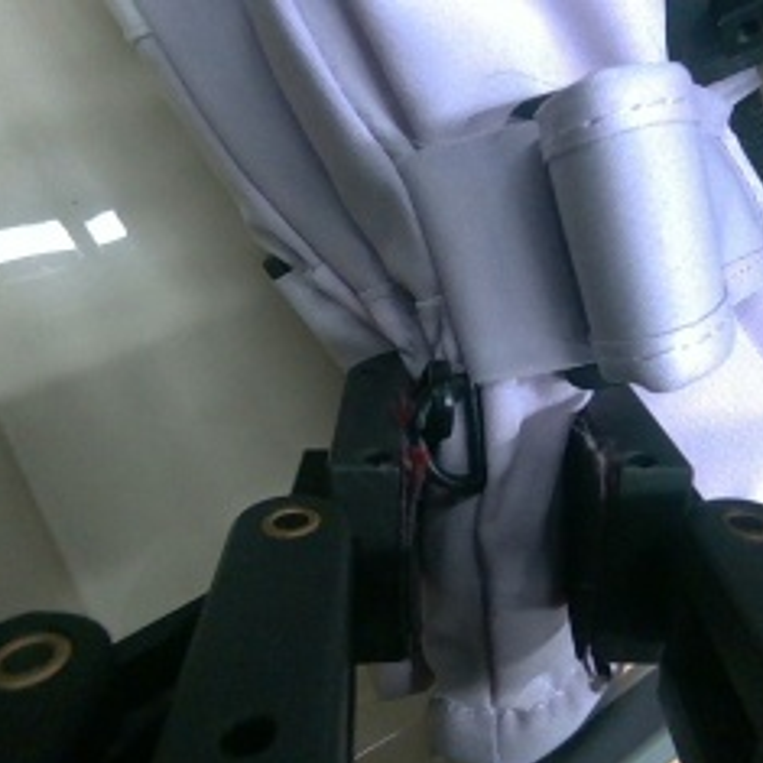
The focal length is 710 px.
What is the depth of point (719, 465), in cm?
10.0
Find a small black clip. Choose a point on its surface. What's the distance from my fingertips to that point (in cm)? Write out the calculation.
Where the fingertips would meet: pixel (472, 437), depth ≈ 11.4 cm
Small black clip: pixel (449, 394), depth ≈ 8.5 cm
Forward = object depth - fingertip depth = 8.5 - 11.4 = -2.9 cm
Right of the fingertips ≈ -0.5 cm
Down from the fingertips ≈ -0.7 cm
Distance = √(forward² + right² + down²) = √((-2.9)² + (-0.5)² + (-0.7)²) = 3.0 cm
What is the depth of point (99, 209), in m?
0.152
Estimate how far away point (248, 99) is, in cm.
8.8
